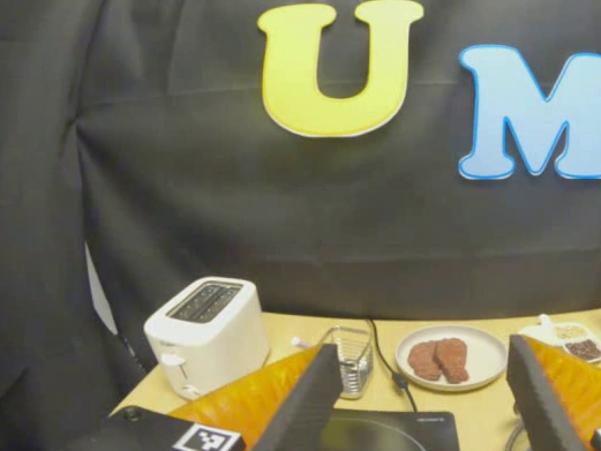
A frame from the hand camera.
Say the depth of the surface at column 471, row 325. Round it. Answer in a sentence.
The surface at column 471, row 325 sits 79 centimeters from the camera.
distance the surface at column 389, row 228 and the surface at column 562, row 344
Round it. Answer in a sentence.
The actual distance between the surface at column 389, row 228 and the surface at column 562, row 344 is close to 49 centimeters.
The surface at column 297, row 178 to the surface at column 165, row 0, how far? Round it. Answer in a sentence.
The distance of the surface at column 297, row 178 from the surface at column 165, row 0 is about 68 centimeters.
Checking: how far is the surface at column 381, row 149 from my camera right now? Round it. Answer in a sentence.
The range from the camera to the surface at column 381, row 149 is 75 centimeters.
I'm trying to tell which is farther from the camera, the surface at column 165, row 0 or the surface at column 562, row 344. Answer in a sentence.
Looking at the surface at column 165, row 0 and the surface at column 562, row 344, the one further back is the surface at column 165, row 0.
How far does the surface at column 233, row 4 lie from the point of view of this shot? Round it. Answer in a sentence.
The z-distance from the camera to the surface at column 233, row 4 is 74 centimeters.
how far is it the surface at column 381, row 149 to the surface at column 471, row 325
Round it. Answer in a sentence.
As the crow flies, the surface at column 381, row 149 to the surface at column 471, row 325 is 52 centimeters.
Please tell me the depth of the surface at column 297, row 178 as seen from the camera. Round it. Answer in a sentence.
The z-distance from the camera to the surface at column 297, row 178 is 83 centimeters.
